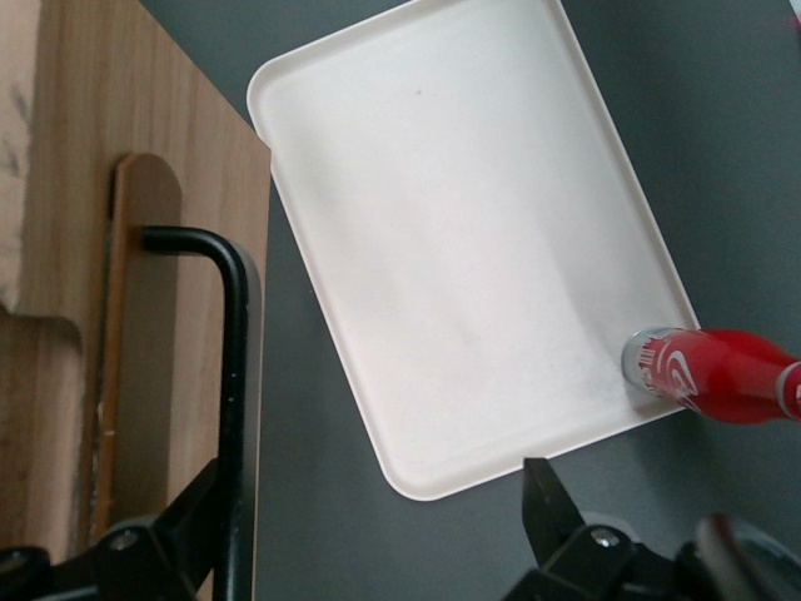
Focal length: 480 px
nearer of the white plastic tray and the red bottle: the red bottle
